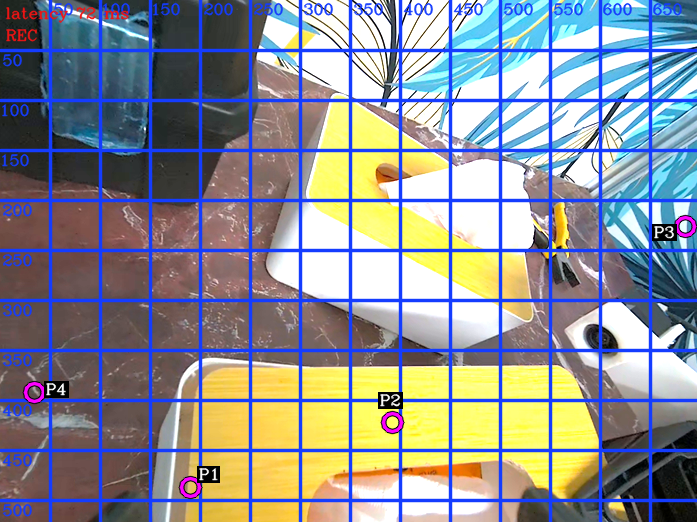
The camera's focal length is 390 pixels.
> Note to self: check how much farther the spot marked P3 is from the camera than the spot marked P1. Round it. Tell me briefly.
Roughly 0.57 metres.
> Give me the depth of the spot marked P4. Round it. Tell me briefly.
Its depth is about 0.21 metres.
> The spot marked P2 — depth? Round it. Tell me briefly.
The spot marked P2 sits about 0.18 metres away.
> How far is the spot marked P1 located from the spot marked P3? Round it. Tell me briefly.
Around 0.88 metres.
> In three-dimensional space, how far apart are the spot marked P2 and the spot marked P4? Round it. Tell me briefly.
It's about 0.20 metres.
